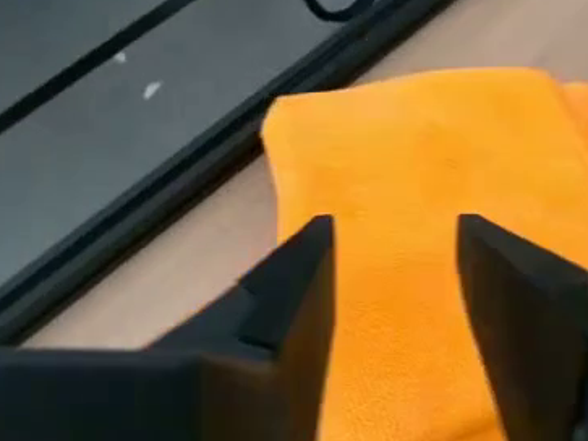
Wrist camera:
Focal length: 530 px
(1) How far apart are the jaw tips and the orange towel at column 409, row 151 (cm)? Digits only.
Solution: 12
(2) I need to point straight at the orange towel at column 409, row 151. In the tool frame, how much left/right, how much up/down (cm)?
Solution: right: 2, then down: 2
